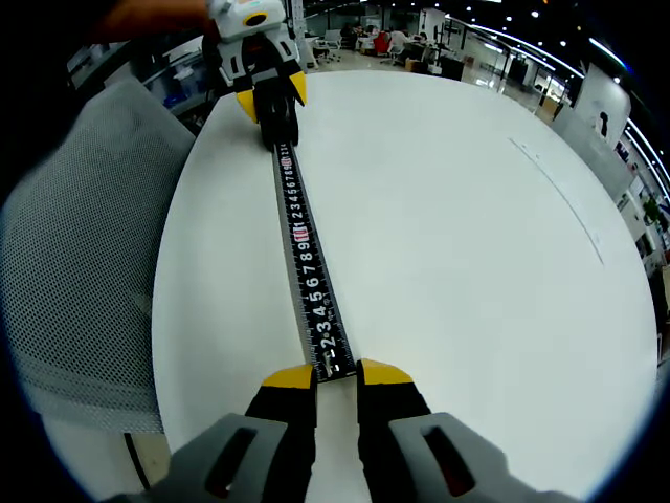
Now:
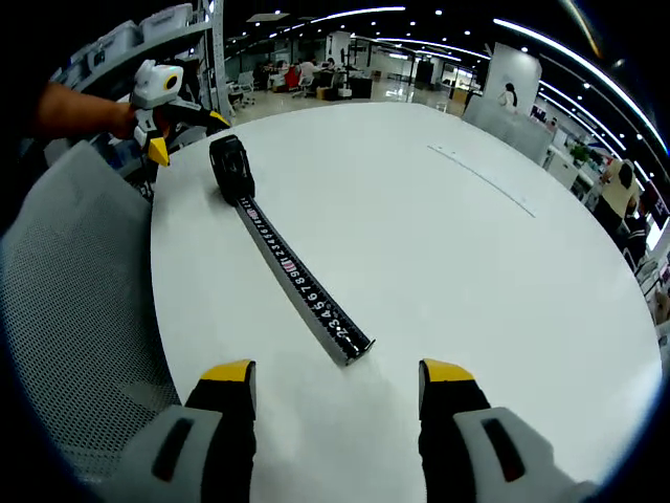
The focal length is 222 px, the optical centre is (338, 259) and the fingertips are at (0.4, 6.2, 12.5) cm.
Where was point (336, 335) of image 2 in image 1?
[319, 344]
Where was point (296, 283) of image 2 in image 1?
[300, 259]
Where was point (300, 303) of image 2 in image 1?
[295, 286]
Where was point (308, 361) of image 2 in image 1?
[282, 345]
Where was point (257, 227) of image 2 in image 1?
[283, 179]
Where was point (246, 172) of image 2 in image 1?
[290, 116]
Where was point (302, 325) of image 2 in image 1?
[289, 310]
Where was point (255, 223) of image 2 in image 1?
[285, 174]
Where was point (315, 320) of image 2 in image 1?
[303, 314]
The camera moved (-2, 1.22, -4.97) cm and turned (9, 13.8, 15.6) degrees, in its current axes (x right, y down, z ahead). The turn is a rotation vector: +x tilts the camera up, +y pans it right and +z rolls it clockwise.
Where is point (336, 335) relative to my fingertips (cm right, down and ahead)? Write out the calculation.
Match in image 1: (319, 344)
Lens distortion: small
With the camera's turn undone = (319, 344) rotated by (-9, -13.8, -15.6) degrees = (292, 401)
Parallax in y = 401 - 335 = 66 px
Pixels from centre = 401 - 259 = 142 px
Depth = (focal length * move down - pixels from centre * move ahead) / parallax = (222 * 1.22 - 142 * (-4.97)) / 66 = (270.84 - (-705.74)) / 66 = 976.58 / 66 = 14.8 cm
Right of the camera ≈ -0.1 cm
Down from the camera ≈ 5.3 cm
Offset = (right, down, depth) - fingertips = (-0.1, 5.3, 14.8) - (0.4, 6.2, 12.5) = (-0.5, -0.9, 2.3) cm
Between the fingers? no
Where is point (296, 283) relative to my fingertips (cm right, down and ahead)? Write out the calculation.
Match in image 1: (300, 259)
Lens distortion: small
With the camera's turn undone = (300, 259) rotated by (-9, -13.8, -15.6) degrees = (247, 314)
Parallax in x = 247 - 296 = -49 px
Pixels from centre = 247 - 338 = -91 px
Depth = (focal length * move right - pixels from centre * move ahead) / parallax = (222 * (-2) - (-91) * (-4.97)) / (-49) = (-444 - 452.27) / (-49) = -896.27 / (-49) = 18.3 cm
Right of the camera = (x - centre x) * depth / focal length = (296 - 338) * 18.3 / 222 = -3.5 cm
Down from the camera = (y - centre y) * depth / focal length = (283 - 259) * 18.3 / 222 = 2.0 cm
Offset = (right, down, depth) - fingertips = (-3.5, 2.0, 18.3) - (0.4, 6.2, 12.5) = (-3.9, -4.2, 5.8) cm
Between the fingers? no
